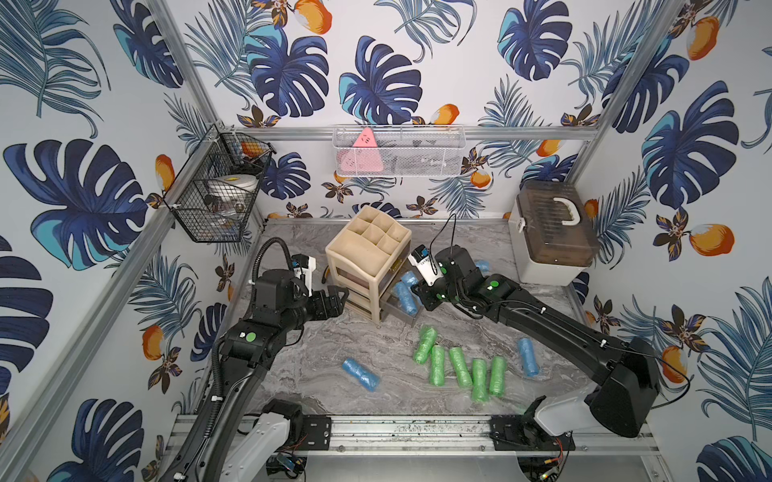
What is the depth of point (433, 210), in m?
1.264
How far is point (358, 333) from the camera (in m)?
0.937
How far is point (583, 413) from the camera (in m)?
0.515
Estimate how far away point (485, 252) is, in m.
1.146
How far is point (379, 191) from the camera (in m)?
1.188
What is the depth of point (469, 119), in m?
0.944
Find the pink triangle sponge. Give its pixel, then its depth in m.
(362, 158), 0.891 m
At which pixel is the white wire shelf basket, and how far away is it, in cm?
(376, 151), 93.4 cm
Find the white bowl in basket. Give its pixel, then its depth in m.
(234, 187), 0.807 m
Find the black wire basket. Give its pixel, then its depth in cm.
(214, 196), 81.9 cm
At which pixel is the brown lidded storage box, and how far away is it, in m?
(553, 227), 1.006 m
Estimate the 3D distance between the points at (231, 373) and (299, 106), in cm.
77.3
